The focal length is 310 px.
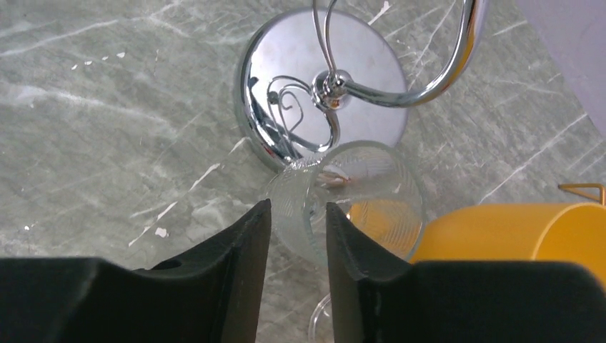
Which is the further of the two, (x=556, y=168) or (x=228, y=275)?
(x=556, y=168)

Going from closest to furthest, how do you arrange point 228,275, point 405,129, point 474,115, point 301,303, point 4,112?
point 228,275 < point 4,112 < point 301,303 < point 405,129 < point 474,115

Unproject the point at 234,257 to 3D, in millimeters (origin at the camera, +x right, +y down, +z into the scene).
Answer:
(-20, 23, 82)

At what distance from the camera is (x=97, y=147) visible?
20.8 cm

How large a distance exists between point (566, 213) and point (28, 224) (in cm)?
29.2

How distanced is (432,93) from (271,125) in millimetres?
119

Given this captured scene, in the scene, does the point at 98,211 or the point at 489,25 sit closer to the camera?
the point at 98,211

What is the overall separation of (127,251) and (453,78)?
0.225m

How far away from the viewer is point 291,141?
0.245m

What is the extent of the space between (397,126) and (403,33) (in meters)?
0.098

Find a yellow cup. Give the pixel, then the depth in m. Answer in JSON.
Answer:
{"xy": [501, 236], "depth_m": 0.131}

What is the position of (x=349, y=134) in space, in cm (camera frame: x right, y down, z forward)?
(3.5, -3.0, 26.6)

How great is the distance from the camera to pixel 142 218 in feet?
0.704

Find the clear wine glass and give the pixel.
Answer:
(357, 200)

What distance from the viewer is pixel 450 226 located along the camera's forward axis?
0.164m

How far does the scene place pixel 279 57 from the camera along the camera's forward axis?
0.242 m

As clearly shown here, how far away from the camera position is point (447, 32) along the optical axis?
32.8cm

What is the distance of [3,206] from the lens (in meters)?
0.188

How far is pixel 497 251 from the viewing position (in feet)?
0.418
